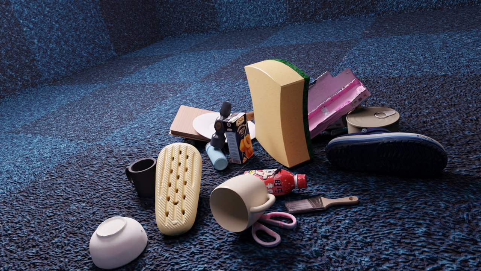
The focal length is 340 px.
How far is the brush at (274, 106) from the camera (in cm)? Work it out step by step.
Edges: (274, 59), (292, 167)
Actual size across the line of sight ≈ 28.2 cm
Size in the image = sqrt((292 - 274)^2 + (167 - 59)^2) = 109 px
Distance from the camera = focal length * actual size / size in the image = 340 * 28.2 / 109 = 88.0 cm
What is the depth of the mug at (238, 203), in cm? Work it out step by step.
Edges: (215, 219), (264, 182)
Actual size across the line of sight ≈ 12.2 cm
Size in the image = sqrt((264 - 215)^2 + (219 - 182)^2) = 61 px
Distance from the camera = focal length * actual size / size in the image = 340 * 12.2 / 61 = 68.0 cm
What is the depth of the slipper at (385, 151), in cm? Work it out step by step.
Edges: (326, 145), (447, 158)
Actual size across the line of sight ≈ 27.6 cm
Size in the image = sqrt((447 - 326)^2 + (158 - 145)^2) = 122 px
Distance from the camera = focal length * actual size / size in the image = 340 * 27.6 / 122 = 76.9 cm
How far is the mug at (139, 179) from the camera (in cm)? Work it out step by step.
Edges: (144, 158), (143, 197)
Actual size across the line of sight ≈ 10.3 cm
Size in the image = sqrt((144 - 143)^2 + (197 - 158)^2) = 39 px
Distance from the camera = focal length * actual size / size in the image = 340 * 10.3 / 39 = 89.8 cm
